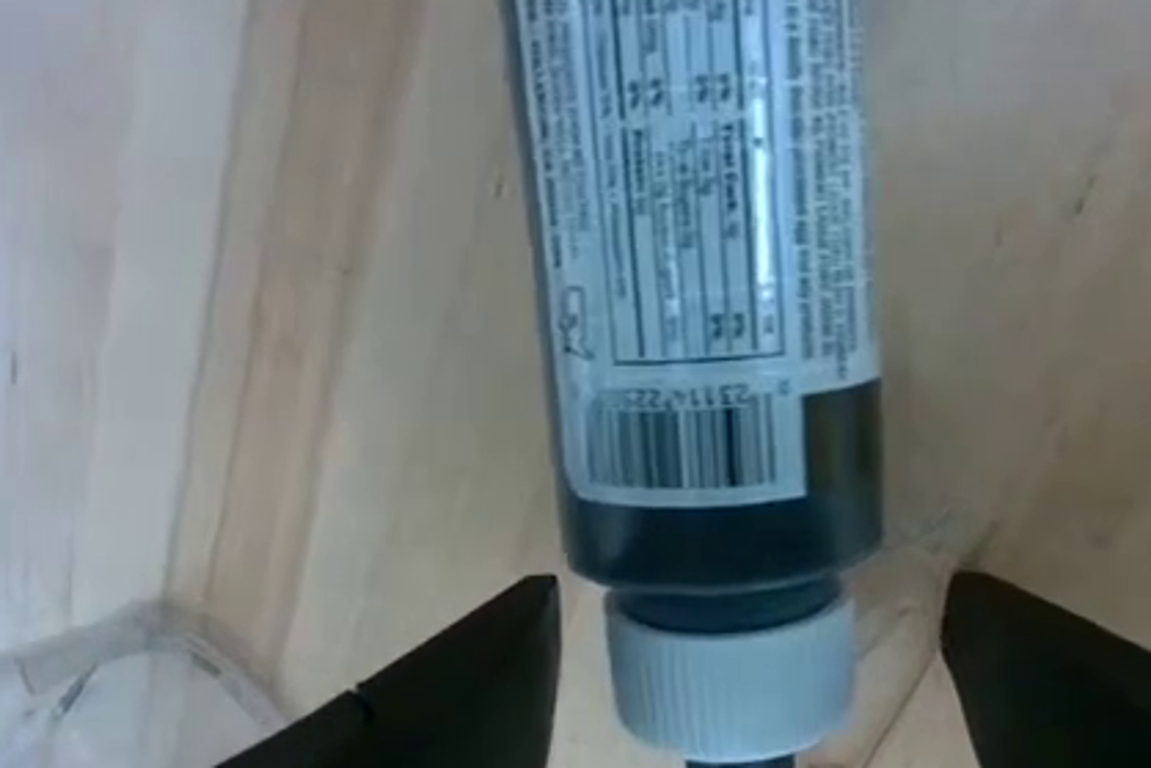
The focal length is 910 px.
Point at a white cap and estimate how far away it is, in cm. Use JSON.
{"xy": [728, 673], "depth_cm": 9.0}
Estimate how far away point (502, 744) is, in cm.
8.0
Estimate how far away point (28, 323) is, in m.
0.14
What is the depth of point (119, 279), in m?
0.14
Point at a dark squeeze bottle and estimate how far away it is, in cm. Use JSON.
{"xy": [687, 257], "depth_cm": 7.6}
